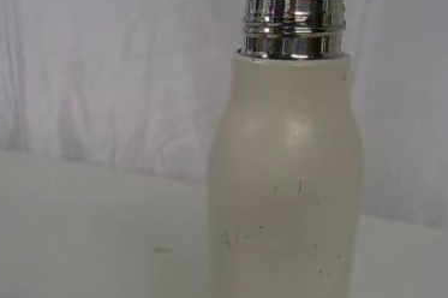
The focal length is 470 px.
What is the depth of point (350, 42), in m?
0.522
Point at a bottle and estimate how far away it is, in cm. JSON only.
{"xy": [286, 155], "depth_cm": 18.2}
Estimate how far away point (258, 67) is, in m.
0.183
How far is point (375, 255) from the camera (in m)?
0.451
